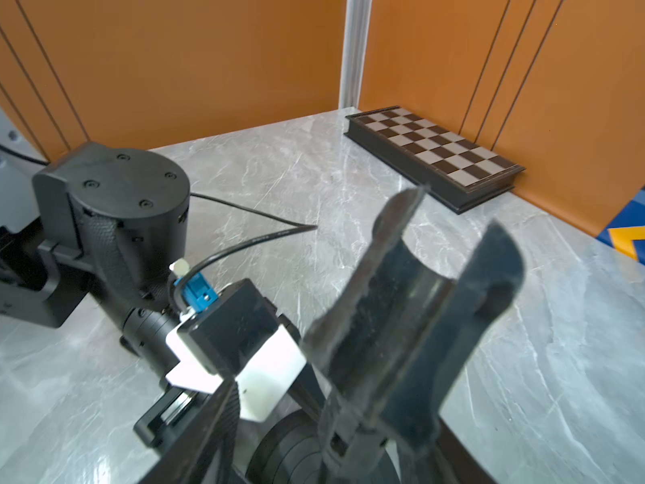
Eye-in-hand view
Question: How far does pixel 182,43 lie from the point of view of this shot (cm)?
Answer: ~50.2cm

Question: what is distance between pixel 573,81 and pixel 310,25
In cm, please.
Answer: ~51.0cm

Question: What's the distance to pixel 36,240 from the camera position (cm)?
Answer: ~16.4cm

